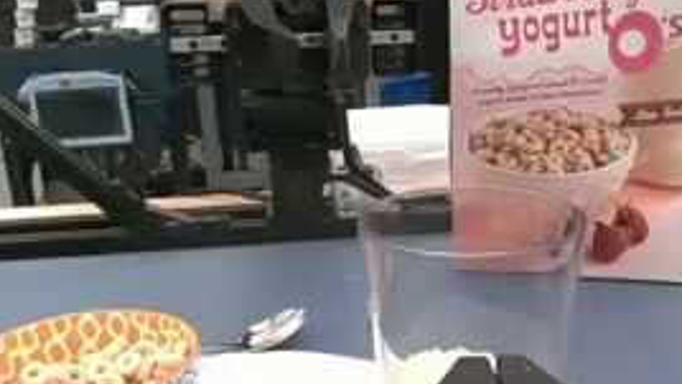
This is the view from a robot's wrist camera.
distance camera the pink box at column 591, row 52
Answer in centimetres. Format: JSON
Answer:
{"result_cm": 57.7}
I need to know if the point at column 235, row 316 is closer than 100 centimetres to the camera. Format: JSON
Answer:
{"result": true}
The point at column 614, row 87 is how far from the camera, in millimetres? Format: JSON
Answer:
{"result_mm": 578}
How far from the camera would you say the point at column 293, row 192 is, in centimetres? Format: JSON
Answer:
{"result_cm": 75.4}
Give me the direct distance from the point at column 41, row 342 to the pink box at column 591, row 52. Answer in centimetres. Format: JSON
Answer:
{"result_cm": 40.3}
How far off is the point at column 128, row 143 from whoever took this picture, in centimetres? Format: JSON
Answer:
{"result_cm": 269.3}
